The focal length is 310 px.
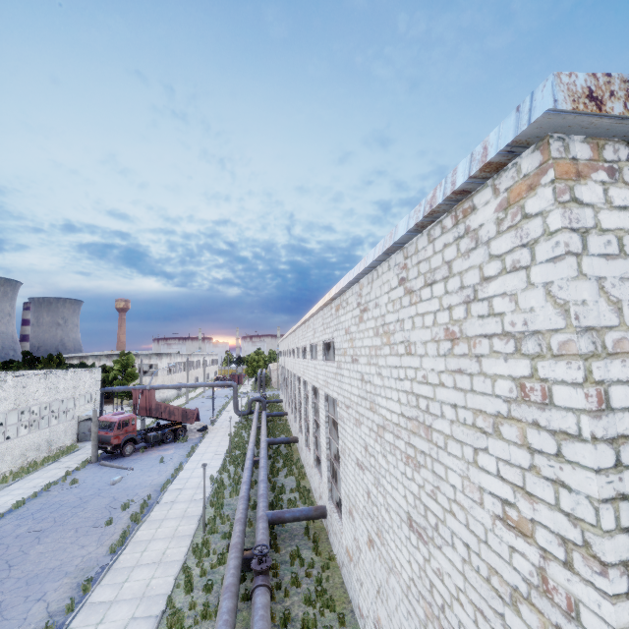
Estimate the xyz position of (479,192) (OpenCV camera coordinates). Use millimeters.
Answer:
(2216, -1647, 4234)

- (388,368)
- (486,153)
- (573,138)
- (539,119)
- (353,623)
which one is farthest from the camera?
(353,623)

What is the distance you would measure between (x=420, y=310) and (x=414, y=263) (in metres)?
0.92

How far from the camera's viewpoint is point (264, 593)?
1012cm

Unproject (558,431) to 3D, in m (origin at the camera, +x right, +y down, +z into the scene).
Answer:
(2.44, 1.17, 3.14)

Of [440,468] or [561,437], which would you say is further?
[440,468]

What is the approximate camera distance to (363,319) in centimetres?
930

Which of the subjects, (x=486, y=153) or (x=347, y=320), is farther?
(x=347, y=320)

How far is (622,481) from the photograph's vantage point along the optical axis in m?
2.83

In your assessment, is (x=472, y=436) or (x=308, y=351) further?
(x=308, y=351)

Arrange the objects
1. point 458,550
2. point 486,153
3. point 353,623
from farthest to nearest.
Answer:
point 353,623
point 458,550
point 486,153

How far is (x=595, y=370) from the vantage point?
115 inches

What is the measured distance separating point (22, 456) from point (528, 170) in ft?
126

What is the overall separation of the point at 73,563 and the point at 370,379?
16.2m

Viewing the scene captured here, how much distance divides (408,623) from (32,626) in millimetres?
12924

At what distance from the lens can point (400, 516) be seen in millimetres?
6934

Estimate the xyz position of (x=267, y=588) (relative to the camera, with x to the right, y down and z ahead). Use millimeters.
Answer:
(-1546, 9063, 10414)

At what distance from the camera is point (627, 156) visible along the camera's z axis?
10.9 ft

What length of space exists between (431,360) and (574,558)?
2969 millimetres

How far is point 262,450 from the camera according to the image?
25.1m

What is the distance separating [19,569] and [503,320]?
21187mm

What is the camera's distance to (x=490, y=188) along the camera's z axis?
13.2 ft

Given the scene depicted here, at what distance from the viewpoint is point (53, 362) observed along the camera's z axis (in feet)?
145
